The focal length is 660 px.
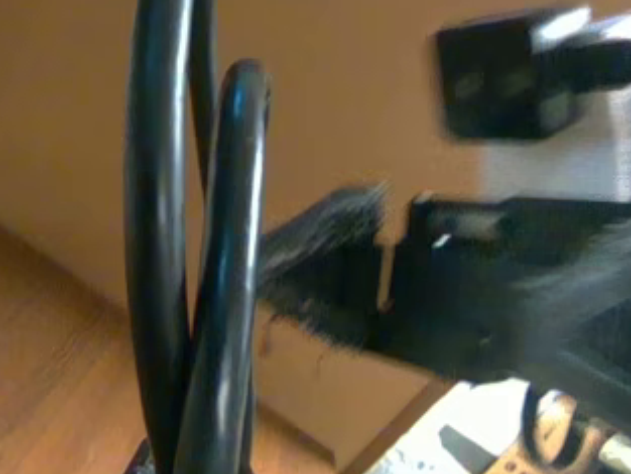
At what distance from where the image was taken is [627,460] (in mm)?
2334

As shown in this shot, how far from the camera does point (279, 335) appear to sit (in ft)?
3.023

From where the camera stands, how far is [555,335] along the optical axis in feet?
0.522

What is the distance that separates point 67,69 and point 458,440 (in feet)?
7.582

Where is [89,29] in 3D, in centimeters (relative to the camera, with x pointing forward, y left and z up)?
(81.7, 29.4, 27.1)

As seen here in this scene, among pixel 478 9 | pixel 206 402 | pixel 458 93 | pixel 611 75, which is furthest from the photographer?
pixel 478 9

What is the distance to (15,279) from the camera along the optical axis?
78.5cm

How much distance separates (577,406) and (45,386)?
61.7cm

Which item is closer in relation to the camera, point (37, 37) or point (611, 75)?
point (611, 75)

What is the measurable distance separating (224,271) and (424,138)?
31.28 inches

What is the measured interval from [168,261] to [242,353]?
0.013m

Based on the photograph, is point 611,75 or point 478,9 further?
point 478,9

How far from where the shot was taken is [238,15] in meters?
0.812

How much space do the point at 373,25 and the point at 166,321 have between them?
0.793 m

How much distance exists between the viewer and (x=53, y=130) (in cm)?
84.7

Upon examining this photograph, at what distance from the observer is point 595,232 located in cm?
21.4

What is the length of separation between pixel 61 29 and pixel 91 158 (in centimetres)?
17.3

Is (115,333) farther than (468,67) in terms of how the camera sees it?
Yes

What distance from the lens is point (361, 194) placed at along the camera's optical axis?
27.0cm

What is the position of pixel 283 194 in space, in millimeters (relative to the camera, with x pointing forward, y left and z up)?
(864, 46, 55)

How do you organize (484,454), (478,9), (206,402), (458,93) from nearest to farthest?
(206,402) → (458,93) → (478,9) → (484,454)

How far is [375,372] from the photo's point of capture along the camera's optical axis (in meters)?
0.934

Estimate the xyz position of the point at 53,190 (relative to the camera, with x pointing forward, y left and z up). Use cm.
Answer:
(86.8, 36.6, 6.5)
